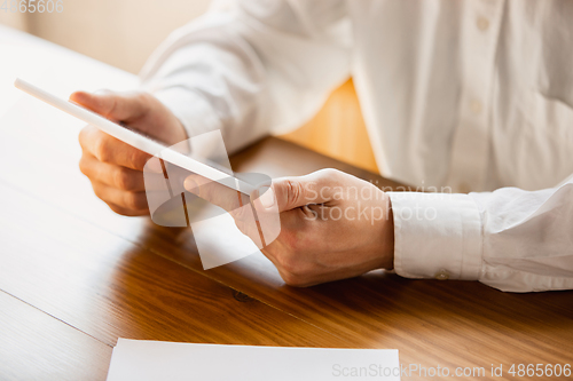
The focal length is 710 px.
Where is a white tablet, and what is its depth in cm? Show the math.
Location: (138, 140)
Opposite edges: (14, 82), (252, 190)
Apparent size = sqrt((252 - 14)**2 + (190 - 82)**2) = 261 px
True size ~ 21.1 cm
Distance from the camera = focal length * true size / apparent size = 710 * 21.1 / 261 = 57.4 cm
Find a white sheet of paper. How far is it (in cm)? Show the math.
Location: (248, 362)
Opposite edges: (112, 362), (399, 366)
Apparent size = sqrt((399 - 112)**2 + (366 - 362)**2) = 287 px
True size ~ 20.9 cm
Distance from the camera = focal length * true size / apparent size = 710 * 20.9 / 287 = 51.7 cm
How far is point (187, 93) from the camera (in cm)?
76.2
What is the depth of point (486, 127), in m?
0.813
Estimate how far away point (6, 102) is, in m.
0.782
